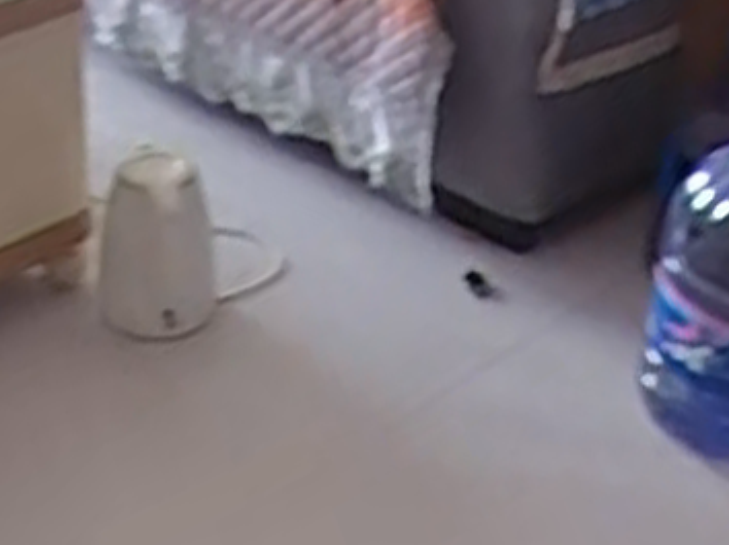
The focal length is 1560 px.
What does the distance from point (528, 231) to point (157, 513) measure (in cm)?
80.0

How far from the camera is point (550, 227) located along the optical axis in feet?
7.829

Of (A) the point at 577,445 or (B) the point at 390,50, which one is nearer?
(A) the point at 577,445

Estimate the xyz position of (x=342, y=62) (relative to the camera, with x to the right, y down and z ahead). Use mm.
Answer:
(-32, -314, 2339)

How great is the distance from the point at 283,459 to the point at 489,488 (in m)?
0.257

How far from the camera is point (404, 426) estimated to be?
2.049 meters

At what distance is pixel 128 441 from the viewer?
76.47 inches

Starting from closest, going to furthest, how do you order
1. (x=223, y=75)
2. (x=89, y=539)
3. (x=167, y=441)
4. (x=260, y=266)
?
(x=89, y=539), (x=167, y=441), (x=260, y=266), (x=223, y=75)

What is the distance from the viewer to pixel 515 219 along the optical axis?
2.265 metres

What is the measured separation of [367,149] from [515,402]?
1.532 ft

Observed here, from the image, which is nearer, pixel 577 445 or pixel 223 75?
pixel 577 445

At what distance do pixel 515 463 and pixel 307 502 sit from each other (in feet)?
0.887

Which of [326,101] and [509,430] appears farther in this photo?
[326,101]

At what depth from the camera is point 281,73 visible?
244.3 cm

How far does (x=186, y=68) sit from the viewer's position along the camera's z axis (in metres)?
2.632

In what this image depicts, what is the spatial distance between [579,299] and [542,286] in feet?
0.187

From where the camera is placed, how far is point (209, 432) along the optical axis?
2.021 m

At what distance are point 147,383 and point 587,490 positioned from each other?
1.867ft

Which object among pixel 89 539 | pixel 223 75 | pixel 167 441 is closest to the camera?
pixel 89 539

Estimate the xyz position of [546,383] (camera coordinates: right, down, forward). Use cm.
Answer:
(24.1, 14.7, 213.6)

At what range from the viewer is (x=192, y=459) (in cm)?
195.2

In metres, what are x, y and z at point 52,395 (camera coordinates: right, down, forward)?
(-0.392, 0.156, 1.957)

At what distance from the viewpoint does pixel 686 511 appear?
1915 millimetres
